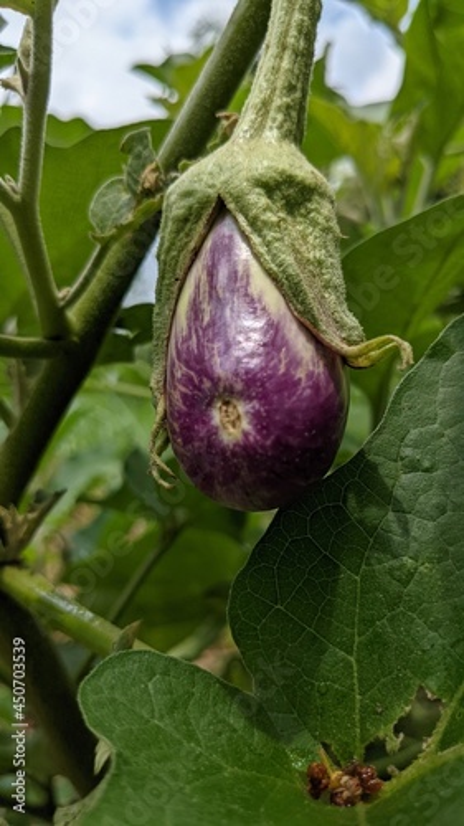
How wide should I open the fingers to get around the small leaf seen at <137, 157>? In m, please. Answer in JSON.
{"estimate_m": 0.010}
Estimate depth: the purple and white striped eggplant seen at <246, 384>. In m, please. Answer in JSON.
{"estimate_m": 0.424}
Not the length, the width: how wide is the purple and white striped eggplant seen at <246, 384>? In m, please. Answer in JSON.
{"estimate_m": 0.045}
